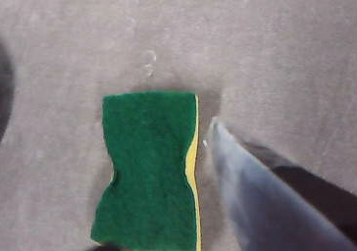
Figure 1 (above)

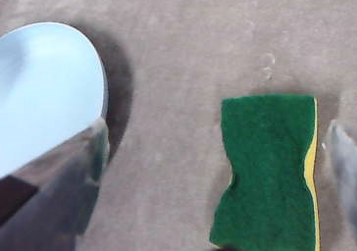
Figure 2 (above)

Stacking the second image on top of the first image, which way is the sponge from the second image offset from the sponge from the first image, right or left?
Right
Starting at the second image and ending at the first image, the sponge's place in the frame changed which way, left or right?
Left
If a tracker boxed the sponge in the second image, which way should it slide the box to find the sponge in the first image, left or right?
Left
